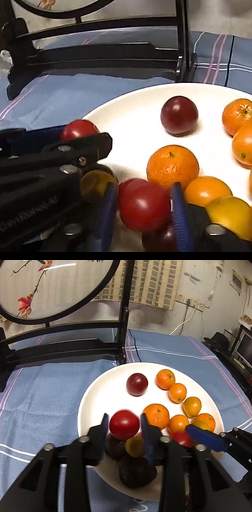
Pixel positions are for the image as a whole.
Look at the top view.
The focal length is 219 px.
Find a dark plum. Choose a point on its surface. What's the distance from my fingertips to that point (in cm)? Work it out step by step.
Where the fingertips would meet: at (147, 193), depth ≈ 12.9 cm
Dark plum: at (178, 115), depth ≈ 21.9 cm
Ahead = object depth − fingertip depth = 21.9 − 12.9 = 9.0 cm
Right of the fingertips ≈ 3.3 cm
Down from the fingertips ≈ -5.5 cm
Straight-line distance = √(ahead² + right² + down²) = √(9.0² + 3.3² + (-5.5)²) = 11.1 cm
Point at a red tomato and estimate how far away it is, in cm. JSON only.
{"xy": [79, 129], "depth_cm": 14.5}
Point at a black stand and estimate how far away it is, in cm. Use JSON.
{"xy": [90, 58], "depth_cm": 35.3}
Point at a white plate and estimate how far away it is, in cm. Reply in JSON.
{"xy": [214, 112], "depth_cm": 24.7}
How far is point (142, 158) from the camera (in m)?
0.221
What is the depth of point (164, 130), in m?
0.245
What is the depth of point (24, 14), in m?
1.162
